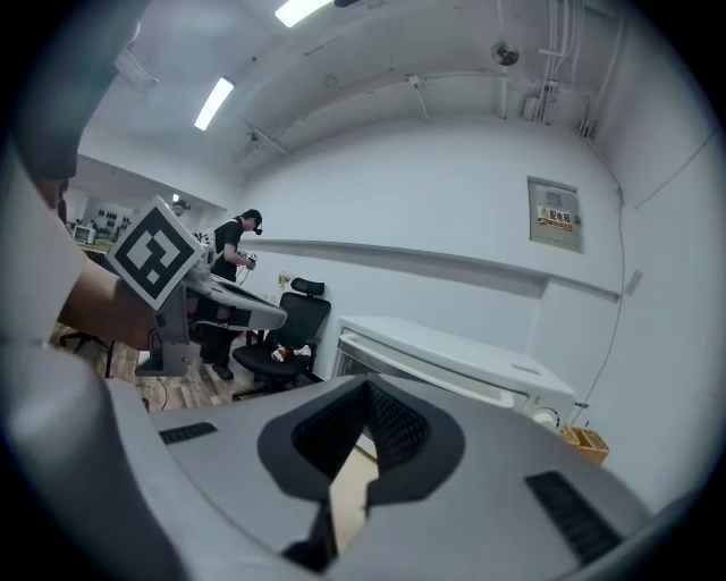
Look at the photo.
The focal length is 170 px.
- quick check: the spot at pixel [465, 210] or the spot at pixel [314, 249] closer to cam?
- The nearer one is the spot at pixel [465, 210].
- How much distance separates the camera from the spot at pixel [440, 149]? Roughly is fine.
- It's roughly 4 feet from the lens.
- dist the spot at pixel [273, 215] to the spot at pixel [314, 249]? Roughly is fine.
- 4 feet or so.
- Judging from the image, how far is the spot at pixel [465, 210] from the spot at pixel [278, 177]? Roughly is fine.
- Roughly 9 feet.
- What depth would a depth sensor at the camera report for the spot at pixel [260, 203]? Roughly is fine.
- 8 feet.
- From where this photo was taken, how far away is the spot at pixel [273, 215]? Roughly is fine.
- The depth is 7 feet.
